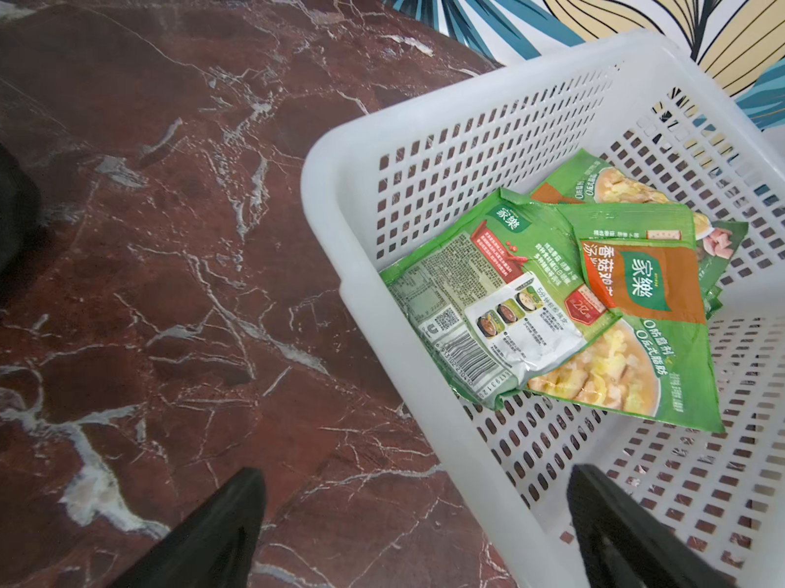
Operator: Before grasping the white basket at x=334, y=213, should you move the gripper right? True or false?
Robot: false
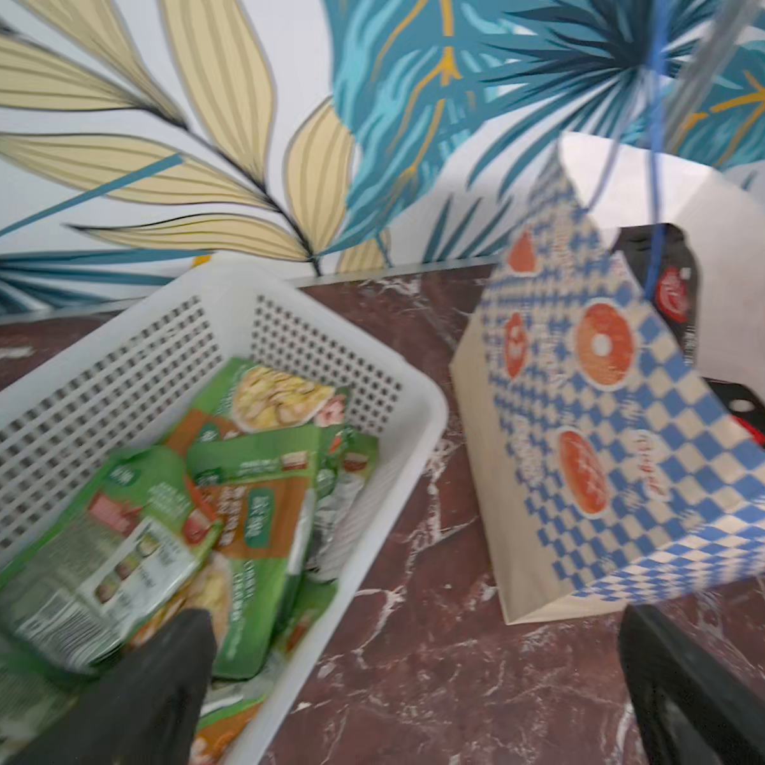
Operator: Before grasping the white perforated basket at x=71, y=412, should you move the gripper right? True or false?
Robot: false
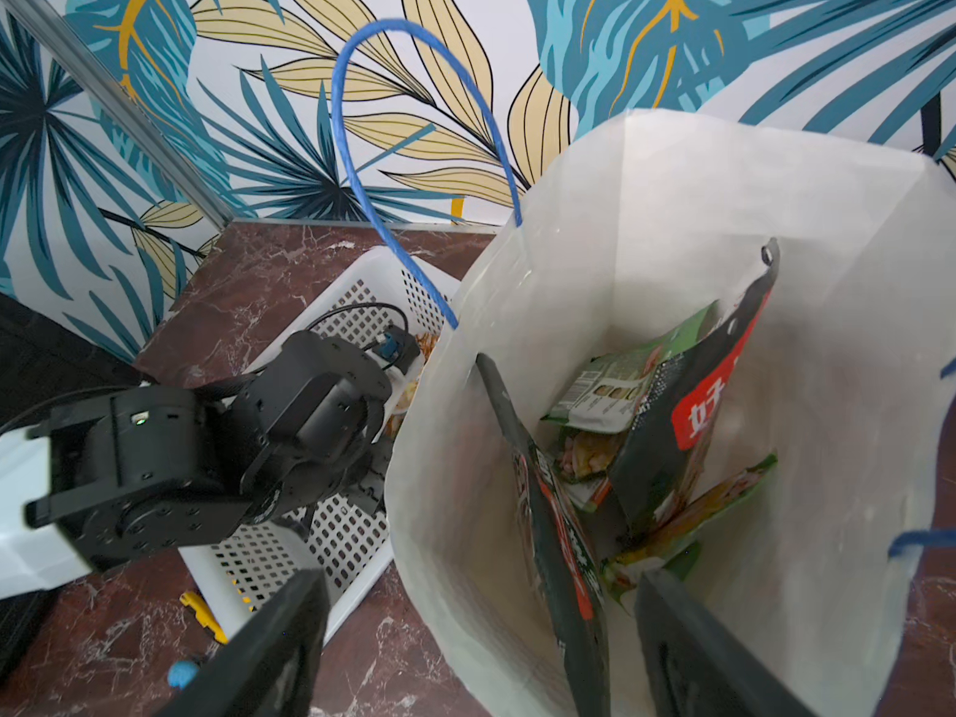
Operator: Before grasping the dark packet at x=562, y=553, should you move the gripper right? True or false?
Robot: true
